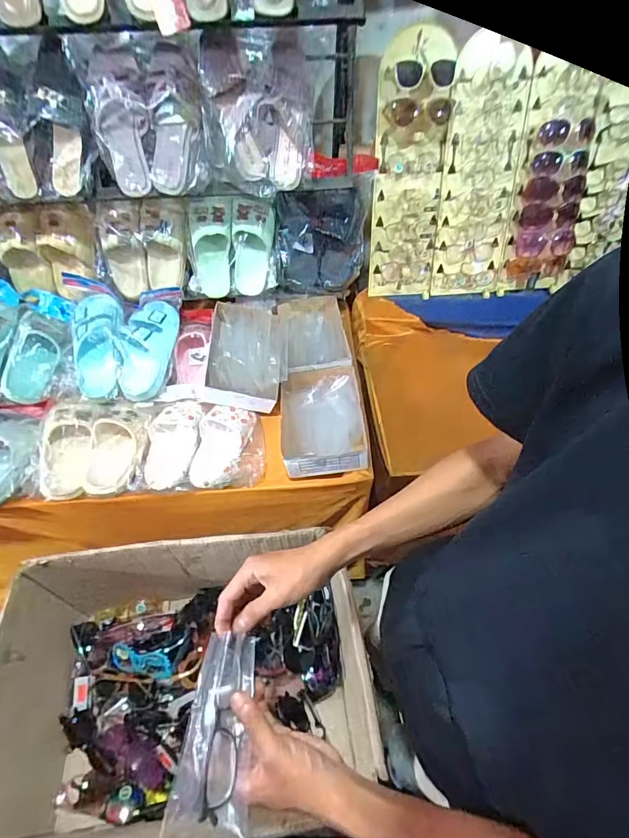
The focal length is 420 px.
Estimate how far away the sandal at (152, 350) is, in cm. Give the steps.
Endpoints: (157, 298), (132, 401)
Actual size ≈ 23.7 cm
Apparent size = sqrt((157 - 132)^2 + (401 - 298)^2) = 106 px
Depth = focal length * actual size / apparent size = 420 * 23.7 / 106 = 93.9 cm
